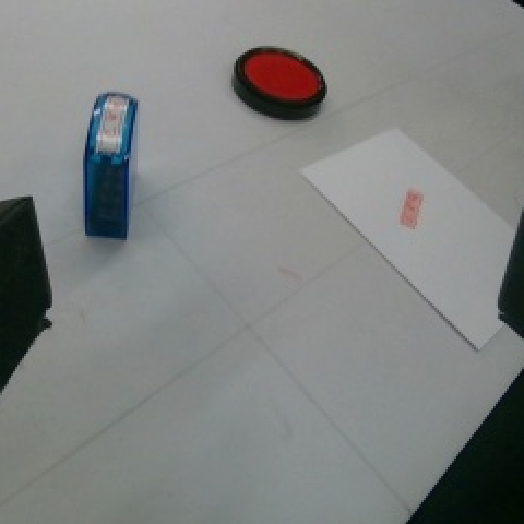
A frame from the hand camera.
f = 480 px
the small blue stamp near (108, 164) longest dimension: 6.9 centimetres
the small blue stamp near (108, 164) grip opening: 1.8 centimetres
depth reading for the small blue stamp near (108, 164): 20.4 centimetres
